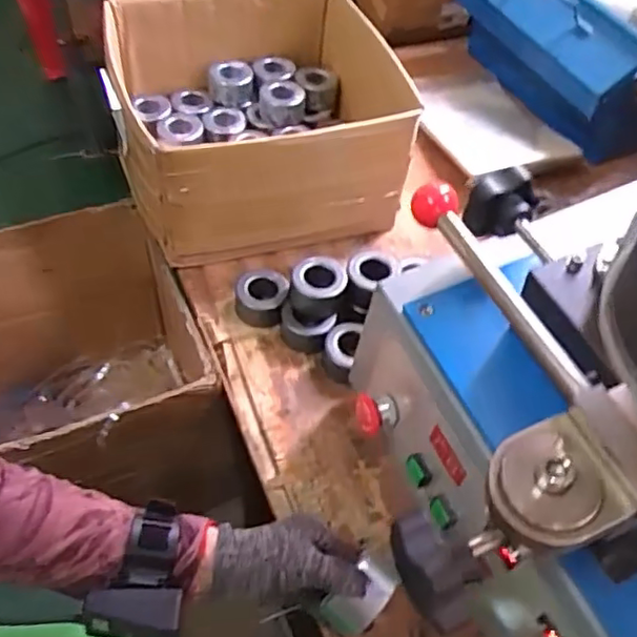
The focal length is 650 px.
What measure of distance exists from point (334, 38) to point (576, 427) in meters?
0.74

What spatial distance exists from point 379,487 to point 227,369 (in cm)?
21.0

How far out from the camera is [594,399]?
343mm

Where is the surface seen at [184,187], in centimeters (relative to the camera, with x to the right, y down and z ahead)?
(-14.2, -13.9, 68.6)

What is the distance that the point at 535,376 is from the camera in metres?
0.53

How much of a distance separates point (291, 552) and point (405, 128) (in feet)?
1.54

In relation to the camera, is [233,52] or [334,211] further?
[233,52]

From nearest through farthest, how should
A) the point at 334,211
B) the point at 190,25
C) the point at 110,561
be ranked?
the point at 110,561 < the point at 334,211 < the point at 190,25

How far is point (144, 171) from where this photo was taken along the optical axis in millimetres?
680

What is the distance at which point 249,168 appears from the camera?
692 millimetres

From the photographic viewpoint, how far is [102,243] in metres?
0.85

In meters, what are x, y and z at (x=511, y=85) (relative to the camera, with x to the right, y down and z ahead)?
(0.315, -0.381, 1.060)

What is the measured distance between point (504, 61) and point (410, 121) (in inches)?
16.62

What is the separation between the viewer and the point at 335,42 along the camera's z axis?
0.93 m

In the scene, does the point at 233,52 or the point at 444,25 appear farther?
the point at 444,25

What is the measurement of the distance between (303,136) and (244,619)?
32.82 inches

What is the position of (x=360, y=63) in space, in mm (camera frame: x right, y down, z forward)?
(60, -369, 939)

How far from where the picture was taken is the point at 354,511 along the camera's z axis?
2.023 feet

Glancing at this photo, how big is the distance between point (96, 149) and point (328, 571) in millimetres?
1680

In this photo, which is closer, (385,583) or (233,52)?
(385,583)

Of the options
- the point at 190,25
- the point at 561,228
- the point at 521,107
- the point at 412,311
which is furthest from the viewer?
the point at 521,107

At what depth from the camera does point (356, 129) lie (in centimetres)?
70.1

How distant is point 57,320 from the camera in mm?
933
